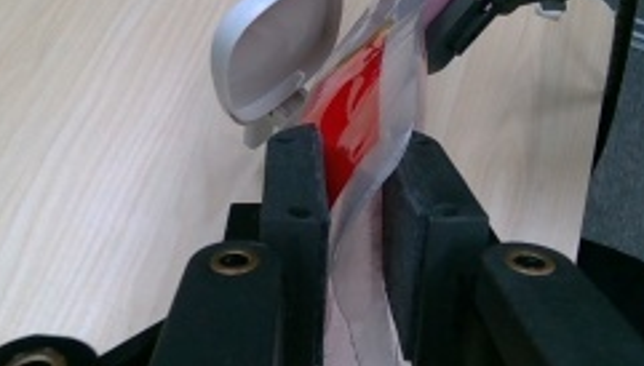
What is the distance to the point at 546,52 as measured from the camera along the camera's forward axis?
461mm

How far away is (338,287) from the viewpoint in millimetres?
104

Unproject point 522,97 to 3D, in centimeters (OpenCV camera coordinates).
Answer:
(15.2, -6.5, 44.3)

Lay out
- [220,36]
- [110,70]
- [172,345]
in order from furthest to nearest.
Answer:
[110,70] > [220,36] > [172,345]

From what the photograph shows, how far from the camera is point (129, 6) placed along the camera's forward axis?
44.9 cm

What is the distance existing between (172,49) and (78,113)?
84 mm

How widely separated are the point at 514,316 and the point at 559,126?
1.317 ft

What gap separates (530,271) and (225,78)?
0.629 ft

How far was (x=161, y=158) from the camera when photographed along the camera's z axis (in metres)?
0.399

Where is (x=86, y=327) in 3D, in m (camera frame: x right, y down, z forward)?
(-0.144, 0.088, 0.350)

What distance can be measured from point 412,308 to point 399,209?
1.6cm

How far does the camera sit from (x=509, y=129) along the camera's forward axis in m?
0.430

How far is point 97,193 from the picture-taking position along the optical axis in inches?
15.16

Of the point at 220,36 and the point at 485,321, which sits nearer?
the point at 485,321

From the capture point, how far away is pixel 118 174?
392mm

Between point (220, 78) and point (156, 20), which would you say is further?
point (156, 20)

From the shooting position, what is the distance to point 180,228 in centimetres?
38.0

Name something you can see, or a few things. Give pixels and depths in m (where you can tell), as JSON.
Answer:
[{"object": "lid", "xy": [276, 44], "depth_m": 0.270}, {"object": "pouch", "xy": [359, 124]}]
